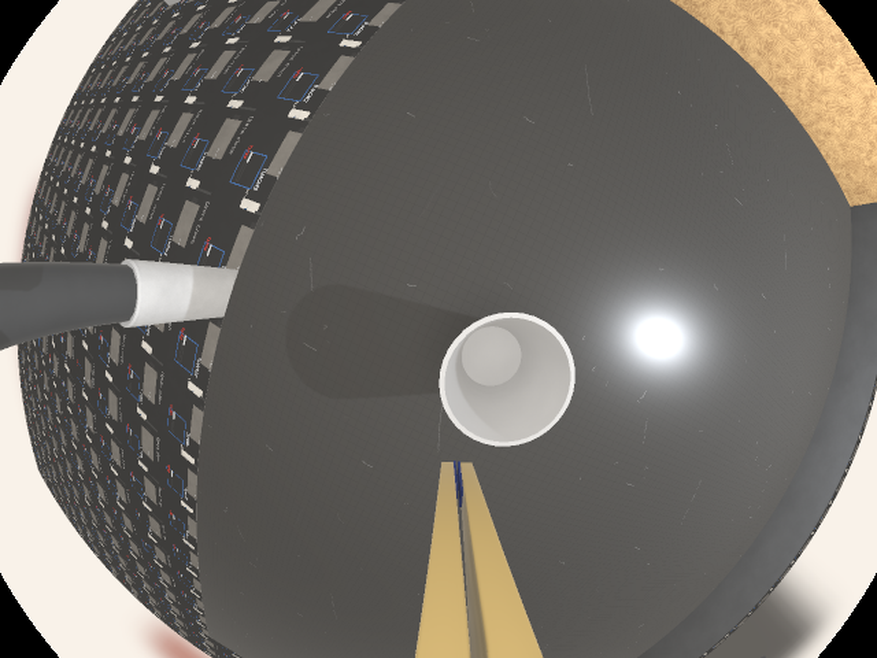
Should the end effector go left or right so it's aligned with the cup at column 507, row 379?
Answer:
Right
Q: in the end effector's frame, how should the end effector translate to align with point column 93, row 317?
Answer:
387 mm left, then 64 mm up
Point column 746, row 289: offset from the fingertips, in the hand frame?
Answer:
360 mm right, then 93 mm up, then 134 mm forward
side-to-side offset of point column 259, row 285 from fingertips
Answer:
183 mm left
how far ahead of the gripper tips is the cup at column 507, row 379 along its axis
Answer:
139 mm
